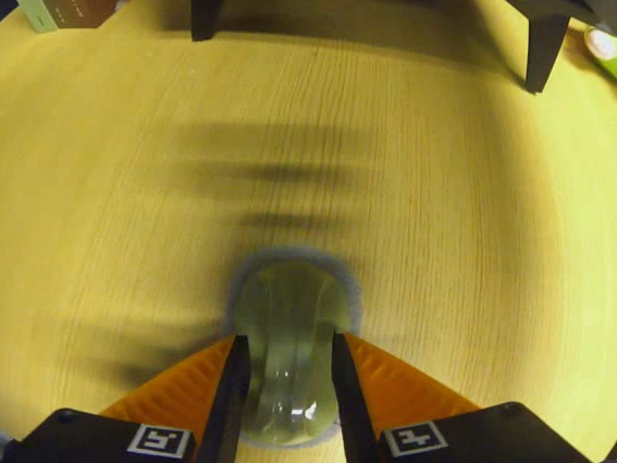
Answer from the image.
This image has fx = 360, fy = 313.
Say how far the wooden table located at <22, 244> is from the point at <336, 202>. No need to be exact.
9 in
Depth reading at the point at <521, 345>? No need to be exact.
8 in
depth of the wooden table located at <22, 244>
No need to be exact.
8 in
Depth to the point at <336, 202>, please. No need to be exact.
9 in
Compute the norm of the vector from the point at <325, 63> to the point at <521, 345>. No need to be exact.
11 in
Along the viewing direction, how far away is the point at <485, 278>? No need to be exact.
8 in
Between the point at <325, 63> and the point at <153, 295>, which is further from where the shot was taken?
the point at <325, 63>
